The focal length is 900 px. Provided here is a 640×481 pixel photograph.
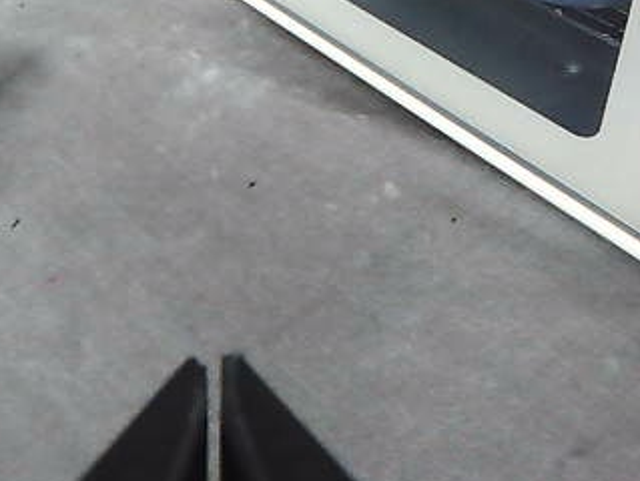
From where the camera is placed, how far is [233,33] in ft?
1.714

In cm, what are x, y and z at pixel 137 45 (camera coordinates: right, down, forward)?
(-10.8, -11.6, 52.2)

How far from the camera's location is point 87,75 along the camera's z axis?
20.07 inches

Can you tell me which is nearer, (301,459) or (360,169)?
(301,459)

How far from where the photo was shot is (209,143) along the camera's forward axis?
0.474 meters

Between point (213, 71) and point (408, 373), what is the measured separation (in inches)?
8.33

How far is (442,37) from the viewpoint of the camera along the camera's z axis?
0.413 metres

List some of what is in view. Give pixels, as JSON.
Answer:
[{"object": "steamer", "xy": [494, 11]}]

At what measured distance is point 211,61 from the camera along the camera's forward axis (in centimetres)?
51.0

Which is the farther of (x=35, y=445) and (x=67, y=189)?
(x=67, y=189)

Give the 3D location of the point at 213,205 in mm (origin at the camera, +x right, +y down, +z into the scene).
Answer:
(-53, -17, 450)

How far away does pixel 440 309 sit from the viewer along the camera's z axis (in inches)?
16.20

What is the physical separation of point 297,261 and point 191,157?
0.088 metres

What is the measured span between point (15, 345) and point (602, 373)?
0.254 m

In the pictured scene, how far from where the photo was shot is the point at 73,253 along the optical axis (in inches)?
17.23

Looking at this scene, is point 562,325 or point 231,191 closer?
point 562,325

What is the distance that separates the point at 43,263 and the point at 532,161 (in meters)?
0.234

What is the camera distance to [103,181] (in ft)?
1.518
